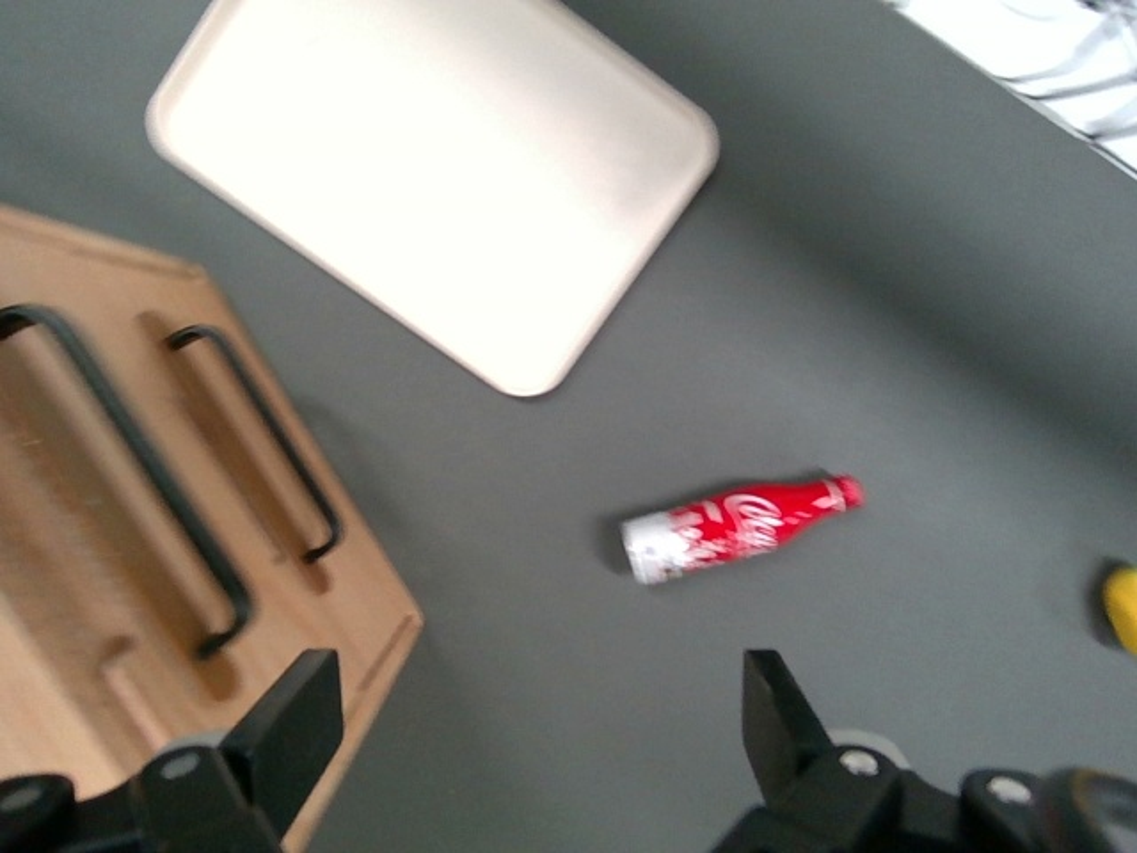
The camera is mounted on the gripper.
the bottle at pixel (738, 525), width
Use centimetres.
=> 5.4 centimetres
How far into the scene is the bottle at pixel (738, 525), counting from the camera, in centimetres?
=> 53.2 centimetres
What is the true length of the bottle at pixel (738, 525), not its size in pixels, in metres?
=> 0.196 metres
